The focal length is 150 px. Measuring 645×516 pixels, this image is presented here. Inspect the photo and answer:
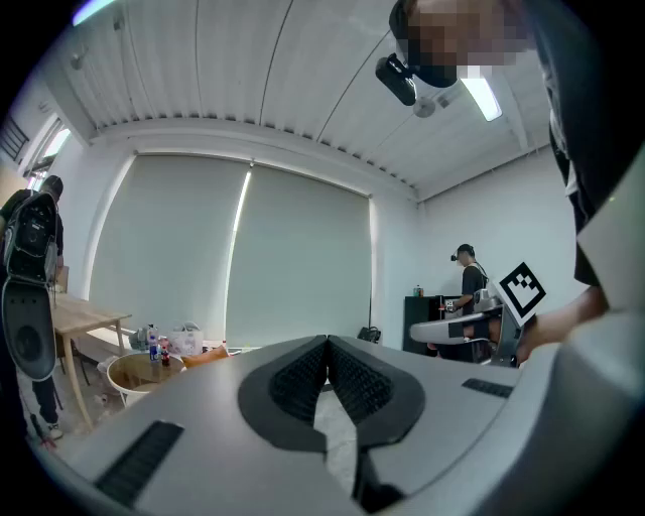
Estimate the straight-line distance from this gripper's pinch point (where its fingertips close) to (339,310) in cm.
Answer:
174.6

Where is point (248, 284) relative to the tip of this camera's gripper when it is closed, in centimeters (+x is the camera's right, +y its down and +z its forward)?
(-77.3, 22.5, 129.8)

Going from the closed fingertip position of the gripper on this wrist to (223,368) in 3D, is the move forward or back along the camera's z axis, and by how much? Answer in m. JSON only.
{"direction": "back", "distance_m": 0.050}

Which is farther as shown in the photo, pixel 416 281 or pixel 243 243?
pixel 416 281

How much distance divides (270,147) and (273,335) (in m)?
2.147

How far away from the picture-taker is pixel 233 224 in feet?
4.783

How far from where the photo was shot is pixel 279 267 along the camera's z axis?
61.50 inches

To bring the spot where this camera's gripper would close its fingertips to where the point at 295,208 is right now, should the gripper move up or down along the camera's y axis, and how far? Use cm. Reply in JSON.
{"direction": "up", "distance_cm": 64.2}

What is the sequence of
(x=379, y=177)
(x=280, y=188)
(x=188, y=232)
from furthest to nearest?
1. (x=379, y=177)
2. (x=280, y=188)
3. (x=188, y=232)

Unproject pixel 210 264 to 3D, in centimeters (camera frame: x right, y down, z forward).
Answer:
(-115.2, 7.6, 130.8)

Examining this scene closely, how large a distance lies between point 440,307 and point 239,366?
2.364m

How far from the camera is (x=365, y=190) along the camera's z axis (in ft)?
7.136

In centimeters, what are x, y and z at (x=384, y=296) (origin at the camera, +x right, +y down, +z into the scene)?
(74.7, 50.1, 179.4)

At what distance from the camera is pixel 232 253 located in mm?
1394

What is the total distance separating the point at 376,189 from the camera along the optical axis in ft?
6.994

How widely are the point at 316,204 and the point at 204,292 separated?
1631 millimetres

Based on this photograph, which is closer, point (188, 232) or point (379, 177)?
point (188, 232)

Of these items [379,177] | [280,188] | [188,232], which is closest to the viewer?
[188,232]

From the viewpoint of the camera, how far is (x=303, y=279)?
1644 millimetres

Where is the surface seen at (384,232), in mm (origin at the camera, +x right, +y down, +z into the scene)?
(817, -340, 1984)

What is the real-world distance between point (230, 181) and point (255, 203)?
1.393ft

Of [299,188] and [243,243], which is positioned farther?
[299,188]

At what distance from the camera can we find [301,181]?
1.846 m

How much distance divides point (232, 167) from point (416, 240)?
9.430ft

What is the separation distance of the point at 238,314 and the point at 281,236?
936mm

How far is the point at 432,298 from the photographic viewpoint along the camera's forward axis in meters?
1.653

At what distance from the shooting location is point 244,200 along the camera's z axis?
152.0 cm
